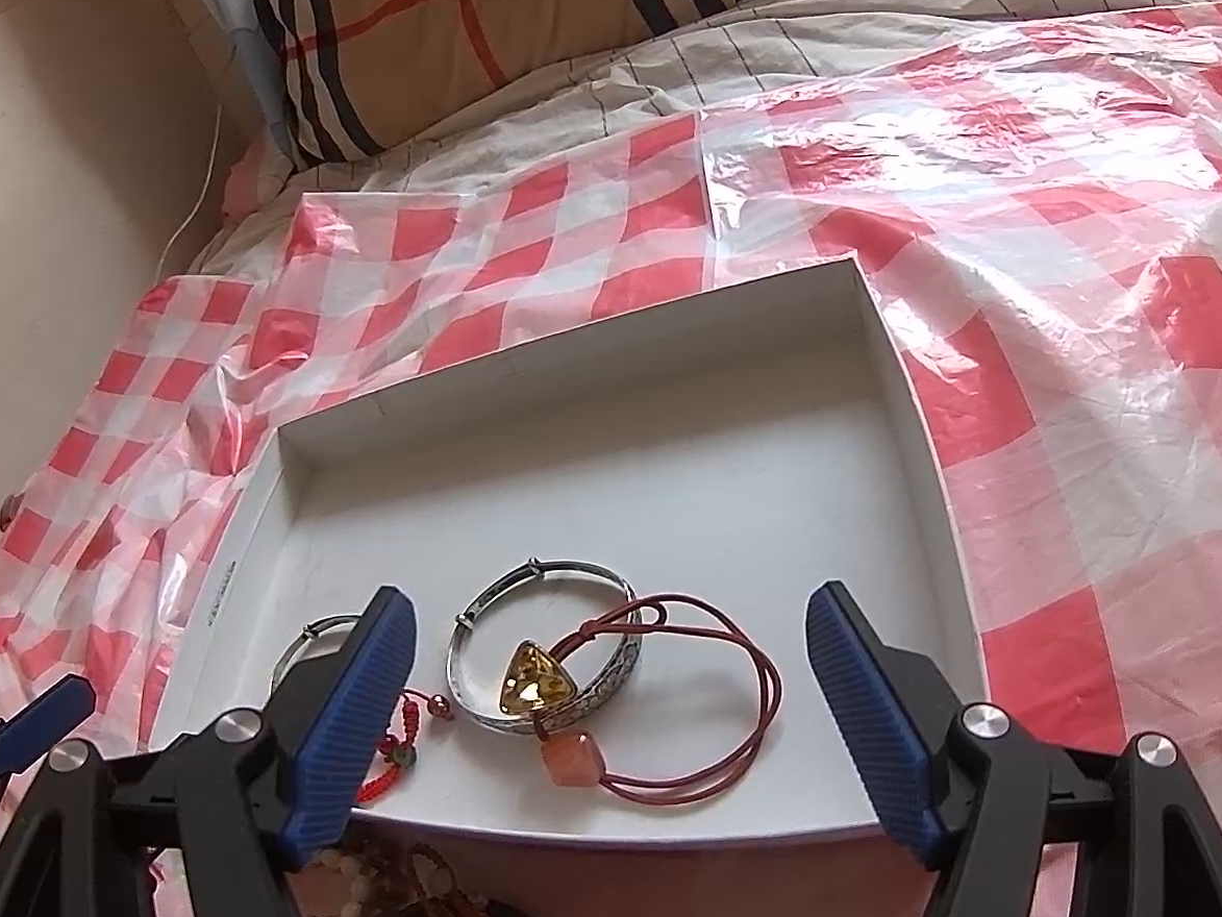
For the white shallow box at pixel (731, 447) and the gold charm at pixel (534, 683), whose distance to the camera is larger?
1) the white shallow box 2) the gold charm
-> 1
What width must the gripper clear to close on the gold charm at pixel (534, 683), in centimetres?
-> 2.1 cm
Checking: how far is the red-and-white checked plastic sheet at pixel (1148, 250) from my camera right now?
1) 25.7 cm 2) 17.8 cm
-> 2
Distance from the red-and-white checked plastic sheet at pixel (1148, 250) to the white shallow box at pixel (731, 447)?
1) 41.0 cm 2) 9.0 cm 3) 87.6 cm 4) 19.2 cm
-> 4
